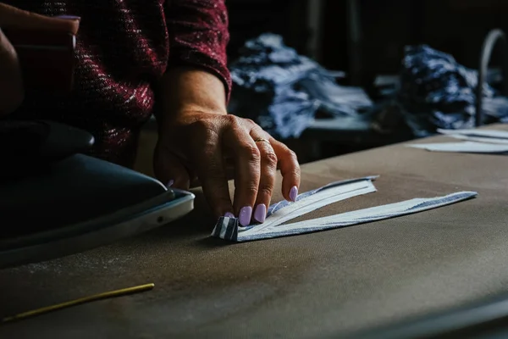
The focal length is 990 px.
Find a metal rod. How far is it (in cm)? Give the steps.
Pixel: (484, 68)
Opposite edges: (477, 126), (499, 30)
Size in pixels = sqrt((499 - 477)^2 + (126 - 30)^2) = 98 px
Physical size ≈ 16.9 cm
Depth = focal length * physical size / size in pixels = 990 * 16.9 / 98 = 170.7 cm
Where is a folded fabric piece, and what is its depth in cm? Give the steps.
Pixel: (331, 221)
Opposite edges: (212, 234), (476, 193)
Size in pixels = sqrt((476 - 212)^2 + (234 - 193)^2) = 267 px
Physical size ≈ 21.8 cm
Depth = focal length * physical size / size in pixels = 990 * 21.8 / 267 = 80.8 cm
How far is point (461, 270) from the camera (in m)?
0.70
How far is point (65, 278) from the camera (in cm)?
70.2
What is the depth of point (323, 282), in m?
0.69
